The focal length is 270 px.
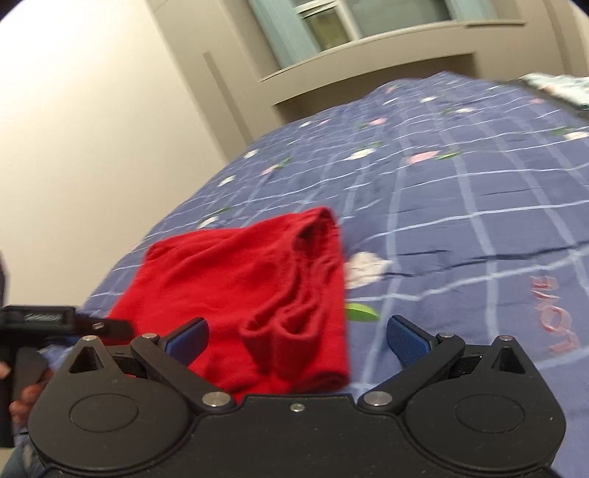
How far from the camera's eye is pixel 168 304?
229 millimetres

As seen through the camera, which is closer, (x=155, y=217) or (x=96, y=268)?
(x=96, y=268)

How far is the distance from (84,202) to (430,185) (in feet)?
4.63

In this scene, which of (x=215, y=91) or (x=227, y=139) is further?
(x=227, y=139)

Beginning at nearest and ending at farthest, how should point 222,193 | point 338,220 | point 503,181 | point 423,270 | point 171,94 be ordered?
point 423,270, point 503,181, point 338,220, point 222,193, point 171,94

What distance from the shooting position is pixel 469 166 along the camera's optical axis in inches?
9.21

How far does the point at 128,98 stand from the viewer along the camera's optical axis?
48.28 inches

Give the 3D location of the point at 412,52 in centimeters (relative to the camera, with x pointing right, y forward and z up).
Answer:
(66.1, 117.9, 116.8)

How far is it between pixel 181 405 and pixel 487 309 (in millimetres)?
147

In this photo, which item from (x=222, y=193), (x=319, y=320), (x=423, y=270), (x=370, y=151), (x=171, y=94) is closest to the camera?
(x=319, y=320)

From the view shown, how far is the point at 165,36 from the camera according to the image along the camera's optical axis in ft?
4.58

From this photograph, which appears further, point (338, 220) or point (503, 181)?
point (338, 220)

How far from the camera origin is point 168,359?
71mm

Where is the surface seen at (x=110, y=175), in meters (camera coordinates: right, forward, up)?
(-0.979, 1.154, 0.407)

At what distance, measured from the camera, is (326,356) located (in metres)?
0.11

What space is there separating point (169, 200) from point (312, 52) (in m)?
1.49

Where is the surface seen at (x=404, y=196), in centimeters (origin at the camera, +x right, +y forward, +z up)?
(10.1, 24.5, 5.5)

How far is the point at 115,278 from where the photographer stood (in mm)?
431

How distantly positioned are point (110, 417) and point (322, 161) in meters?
0.50

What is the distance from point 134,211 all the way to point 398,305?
1486mm

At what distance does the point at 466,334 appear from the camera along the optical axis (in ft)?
0.39

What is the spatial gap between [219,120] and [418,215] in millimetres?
1948

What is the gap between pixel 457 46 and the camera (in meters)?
1.05
